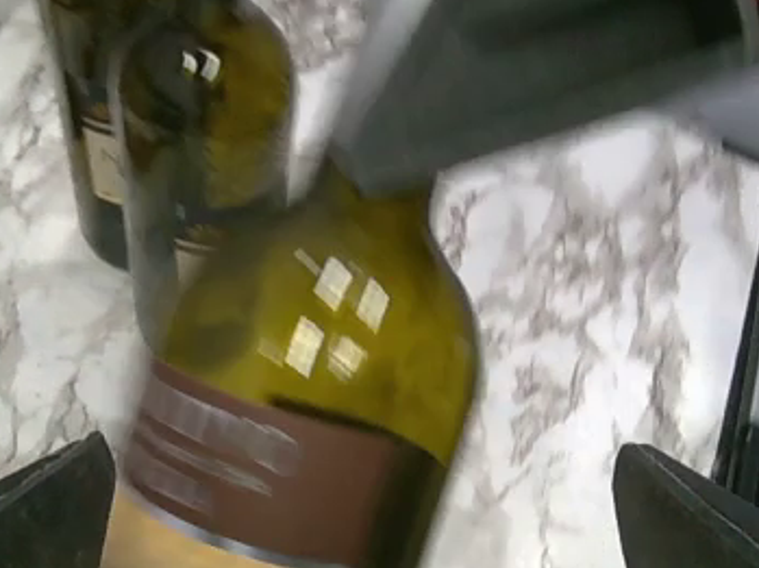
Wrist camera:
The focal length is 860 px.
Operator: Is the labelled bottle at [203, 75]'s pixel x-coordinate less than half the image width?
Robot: yes
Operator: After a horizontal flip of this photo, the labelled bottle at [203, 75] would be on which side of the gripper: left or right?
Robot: right
